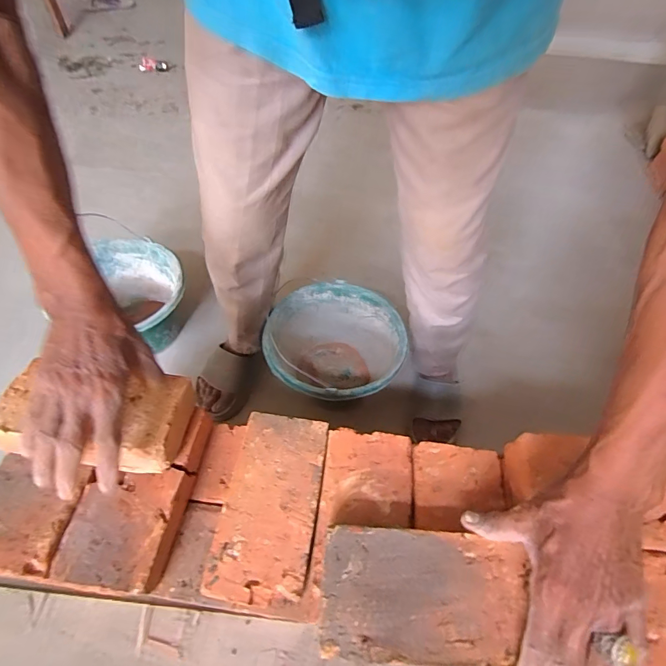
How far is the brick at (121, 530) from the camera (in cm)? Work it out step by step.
Edge pixels: (171, 467), (128, 592)
Physical size ≈ 14.4 cm
Apparent size = √((171 − 128)² + (592 − 467)²) = 132 px
Focal length ≈ 390 px
Depth = focal length × physical size ÷ apparent size = 390 × 14.4 ÷ 132 = 42.5 cm
